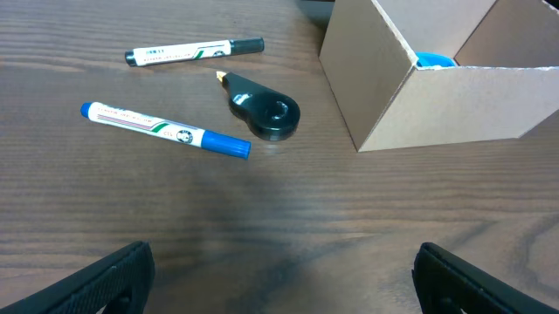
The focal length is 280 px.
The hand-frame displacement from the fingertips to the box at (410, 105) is 10 centimeters right, 1 centimeter up and 14 centimeters forward.
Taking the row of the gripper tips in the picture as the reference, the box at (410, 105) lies above it.
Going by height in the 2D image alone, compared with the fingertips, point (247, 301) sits lower.
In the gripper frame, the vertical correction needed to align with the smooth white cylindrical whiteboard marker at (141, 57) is 4 centimeters up.
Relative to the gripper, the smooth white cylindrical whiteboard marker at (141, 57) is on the left.
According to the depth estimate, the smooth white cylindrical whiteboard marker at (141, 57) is 27 centimeters from the camera.
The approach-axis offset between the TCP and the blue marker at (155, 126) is 14 centimeters.
